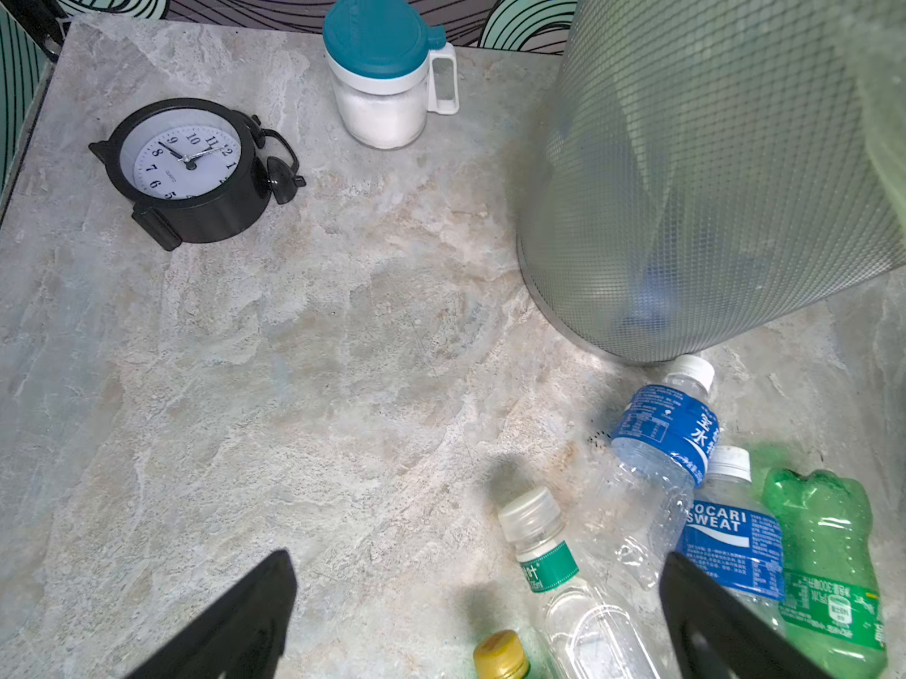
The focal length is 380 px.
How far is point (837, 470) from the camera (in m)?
0.333
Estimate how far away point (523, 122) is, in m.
0.409
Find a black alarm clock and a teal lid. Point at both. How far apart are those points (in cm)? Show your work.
Black alarm clock: pixel (180, 159), depth ≈ 30.8 cm
Teal lid: pixel (377, 36), depth ≈ 30.5 cm
Offset in the image plane ≈ 18.4 cm
Depth offset = 30.8 - 30.5 = 0.3 cm
Total distance = √(offset in the image plane² + depth offset²) = √(18.4² + 0.3²) = 18.4 cm
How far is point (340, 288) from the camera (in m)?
0.323
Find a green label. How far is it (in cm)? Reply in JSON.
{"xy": [830, 606], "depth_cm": 24.2}
